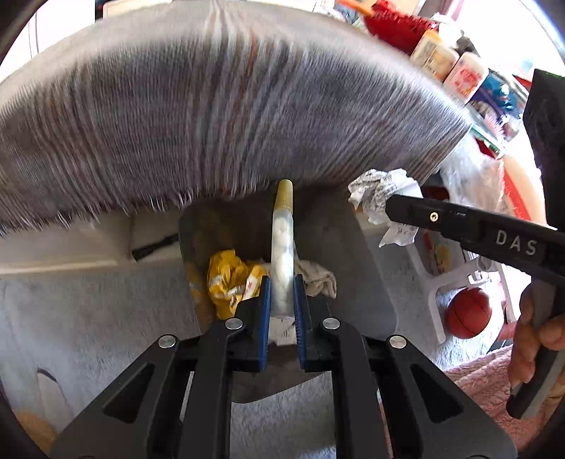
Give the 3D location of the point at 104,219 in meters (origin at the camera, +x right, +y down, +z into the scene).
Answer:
(-0.252, -0.012, 0.231)

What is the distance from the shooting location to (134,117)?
0.311 feet

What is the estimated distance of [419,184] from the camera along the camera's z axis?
25.7 centimetres

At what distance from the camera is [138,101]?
0.285 feet

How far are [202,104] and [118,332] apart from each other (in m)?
0.406

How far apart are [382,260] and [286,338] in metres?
0.339

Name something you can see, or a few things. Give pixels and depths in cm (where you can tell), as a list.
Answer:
- grey trash bin (367, 282): 21.7 cm
- paper (378, 194): 13.7 cm
- wadded tissue (317, 279): 30.9 cm
- small basketball (468, 312)
- grey striped fringed cloth (219, 116): 12.0 cm
- crumpled yellow wrapper (225, 279): 26.7 cm

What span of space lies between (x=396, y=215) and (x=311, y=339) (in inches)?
3.83

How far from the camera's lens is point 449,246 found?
482mm

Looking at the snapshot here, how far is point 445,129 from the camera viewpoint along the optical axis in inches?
6.80

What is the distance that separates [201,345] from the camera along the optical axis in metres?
0.063

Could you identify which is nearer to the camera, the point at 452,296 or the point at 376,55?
the point at 376,55

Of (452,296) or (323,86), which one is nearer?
(323,86)

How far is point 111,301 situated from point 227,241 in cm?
26.9

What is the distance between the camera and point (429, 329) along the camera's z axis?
1.468 feet

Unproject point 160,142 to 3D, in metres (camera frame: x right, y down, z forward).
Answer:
(-0.082, -0.057, 0.121)

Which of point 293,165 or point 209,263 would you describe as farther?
point 209,263

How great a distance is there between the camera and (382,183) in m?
0.135
